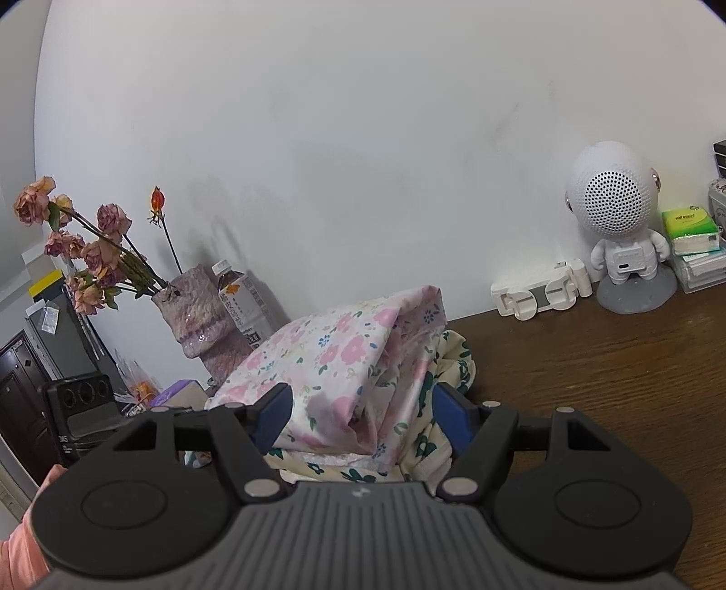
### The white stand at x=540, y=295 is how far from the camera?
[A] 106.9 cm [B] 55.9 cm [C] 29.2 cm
[C] 29.2 cm

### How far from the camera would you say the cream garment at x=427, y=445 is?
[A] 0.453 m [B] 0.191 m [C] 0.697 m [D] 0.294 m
[B] 0.191 m

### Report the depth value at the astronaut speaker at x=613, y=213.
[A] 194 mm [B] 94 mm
[A] 194 mm

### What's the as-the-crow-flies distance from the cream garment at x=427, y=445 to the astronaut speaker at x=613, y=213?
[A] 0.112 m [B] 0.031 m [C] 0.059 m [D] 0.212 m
[D] 0.212 m

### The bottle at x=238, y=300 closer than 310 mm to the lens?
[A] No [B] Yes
[A] No

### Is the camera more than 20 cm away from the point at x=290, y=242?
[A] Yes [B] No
[A] Yes

